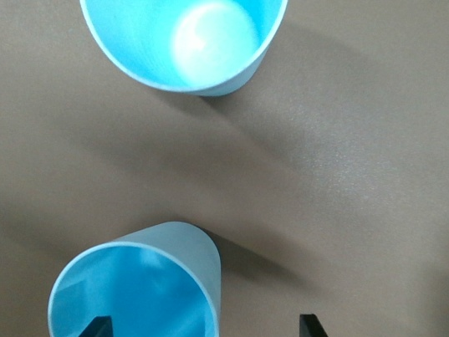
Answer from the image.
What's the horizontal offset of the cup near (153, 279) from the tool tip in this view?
I'd say 4.0 centimetres left.
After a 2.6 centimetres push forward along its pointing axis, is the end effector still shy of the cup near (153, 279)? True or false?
True.
